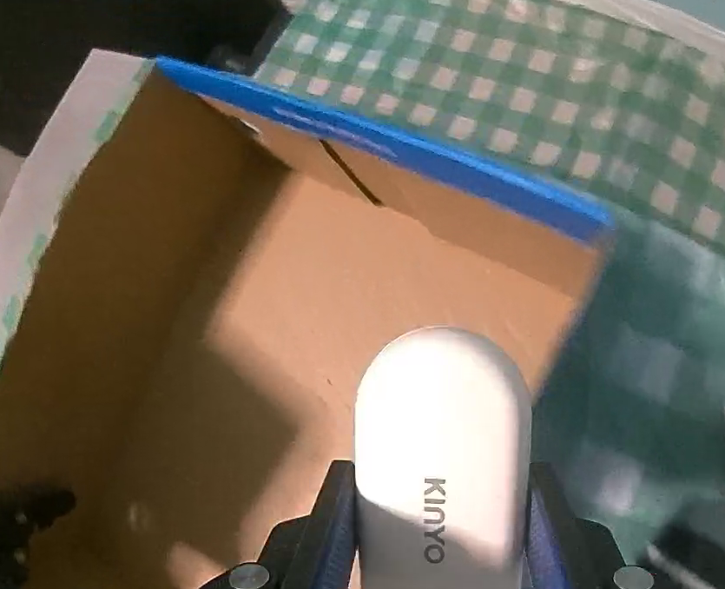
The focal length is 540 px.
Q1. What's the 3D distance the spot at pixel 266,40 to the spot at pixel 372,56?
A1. Approx. 17.1 inches

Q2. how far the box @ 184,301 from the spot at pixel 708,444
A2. Approx. 12.0 inches

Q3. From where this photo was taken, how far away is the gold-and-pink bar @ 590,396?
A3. No gold-and-pink bar in view

